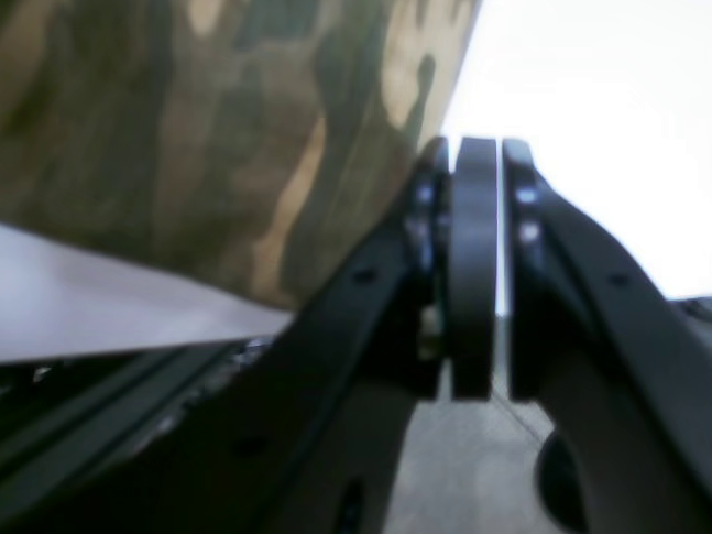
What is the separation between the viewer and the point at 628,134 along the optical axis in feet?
0.581

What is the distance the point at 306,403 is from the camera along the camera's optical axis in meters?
0.065

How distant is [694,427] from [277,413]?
0.041 meters

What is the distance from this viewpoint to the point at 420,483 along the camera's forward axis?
2.987ft

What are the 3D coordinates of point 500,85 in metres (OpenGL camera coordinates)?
(0.045, 0.057, -0.181)

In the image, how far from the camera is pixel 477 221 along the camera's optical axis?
0.089 m

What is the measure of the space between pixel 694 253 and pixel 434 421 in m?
0.754

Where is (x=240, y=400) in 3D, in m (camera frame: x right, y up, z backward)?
(-0.011, -0.014, -0.067)

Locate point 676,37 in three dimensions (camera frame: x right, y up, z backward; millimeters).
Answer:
(101, 73, -173)

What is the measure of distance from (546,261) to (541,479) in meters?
0.901

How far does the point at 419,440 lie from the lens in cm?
90.1

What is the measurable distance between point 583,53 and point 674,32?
1.21 inches

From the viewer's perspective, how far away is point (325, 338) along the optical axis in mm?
75

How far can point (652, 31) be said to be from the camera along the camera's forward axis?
174mm

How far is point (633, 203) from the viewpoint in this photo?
17.8 centimetres

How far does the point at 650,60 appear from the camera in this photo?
0.175 m
